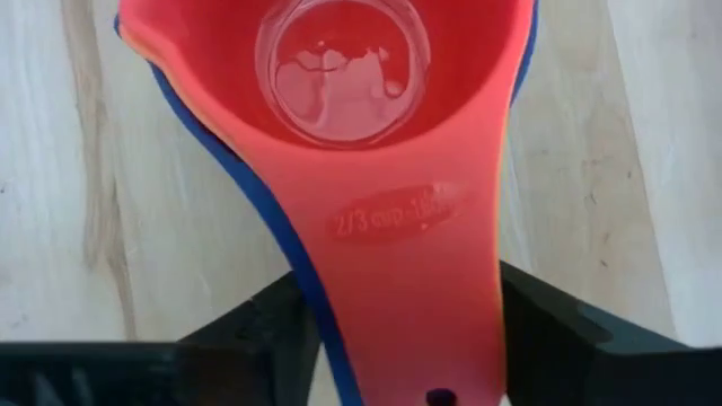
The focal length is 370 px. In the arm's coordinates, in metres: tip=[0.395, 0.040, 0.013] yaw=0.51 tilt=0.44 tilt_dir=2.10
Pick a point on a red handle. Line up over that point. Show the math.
Red handle: pixel (417, 305)
Going straight down, the gripper lands at: (397, 267)
Offset right in the image ≈ 0.001 m
Offset up in the image ≈ -0.004 m
Image right, in the arm's axes = (cos(yaw), sin(yaw)) = (cos(0.51), sin(0.51)) = (0.873, 0.488)
Image up, in the arm's axes = (-sin(yaw), cos(yaw)) = (-0.488, 0.873)
Move = offset right × image right + offset up × image up = 0.001 × (0.873, 0.488) + (-0.004) × (-0.488, 0.873) = (0.003, -0.003) m
Target = tip + move = (0.395, 0.040) + (0.003, -0.003) = (0.398, 0.037) m
Distance to move = √(0.003² + (-0.003)²) = 0.004 m
Lined up before moving (within 0.02 m)? 0.004 < 0.02, so yes
